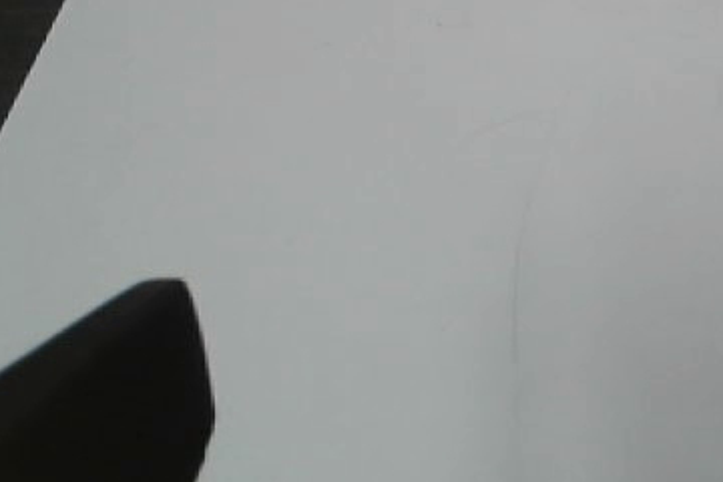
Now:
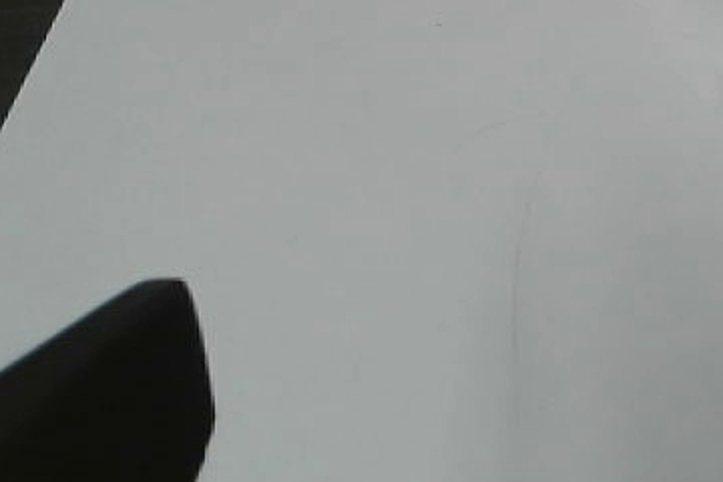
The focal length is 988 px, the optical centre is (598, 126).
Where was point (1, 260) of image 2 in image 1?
[0, 258]
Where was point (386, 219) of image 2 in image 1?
[386, 218]
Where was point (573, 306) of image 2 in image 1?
[573, 305]
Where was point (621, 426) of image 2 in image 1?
[621, 425]
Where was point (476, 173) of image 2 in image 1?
[476, 172]
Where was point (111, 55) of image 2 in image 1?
[111, 54]
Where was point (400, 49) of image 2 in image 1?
[400, 48]
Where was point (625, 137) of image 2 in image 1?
[625, 136]
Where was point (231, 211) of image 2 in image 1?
[231, 210]
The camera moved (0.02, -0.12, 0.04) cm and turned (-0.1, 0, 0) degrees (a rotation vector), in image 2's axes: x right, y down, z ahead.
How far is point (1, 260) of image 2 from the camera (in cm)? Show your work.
In image 1: (0, 258)
Lens distortion: too large to triangulate
Depth by eye: about 42.4 cm
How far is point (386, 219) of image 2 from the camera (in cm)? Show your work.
In image 1: (386, 218)
Lens distortion: small
Without the rotation = (386, 218) rotated by (0.1, 0, 0) degrees = (386, 216)
Parallax in y = 216 - 219 = -3 px, too small to triangulate
Depth by eye: about 43.5 cm
